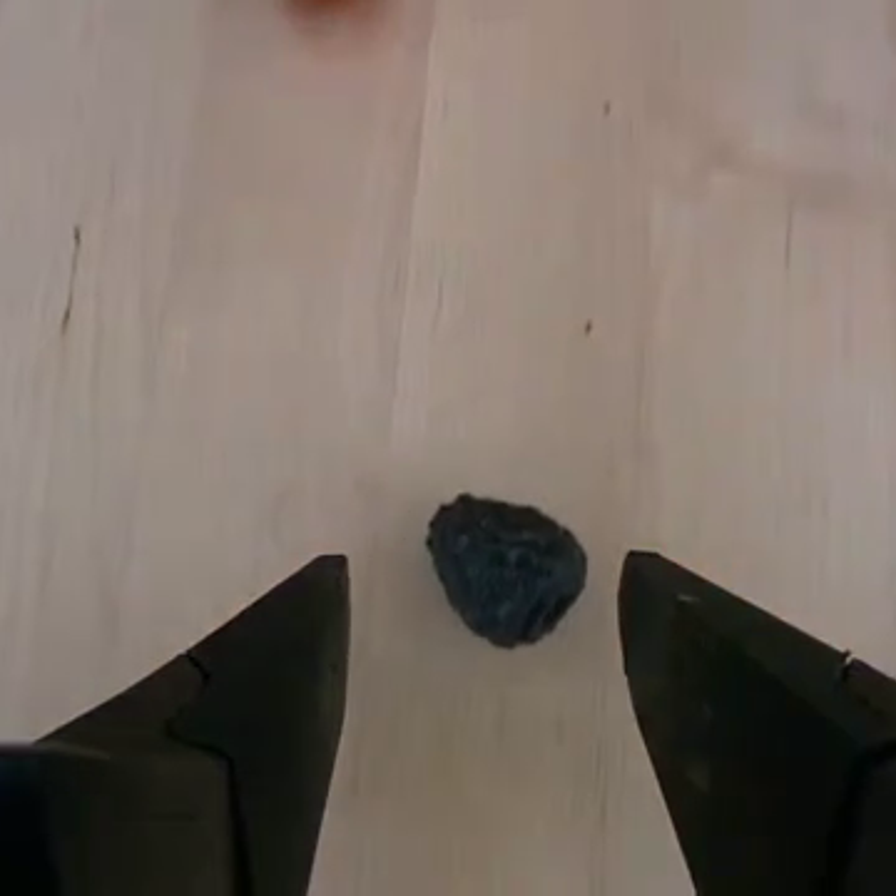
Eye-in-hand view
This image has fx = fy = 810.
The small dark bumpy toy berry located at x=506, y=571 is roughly 1.1 in across.
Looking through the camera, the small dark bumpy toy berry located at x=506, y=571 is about 5.3 in away.
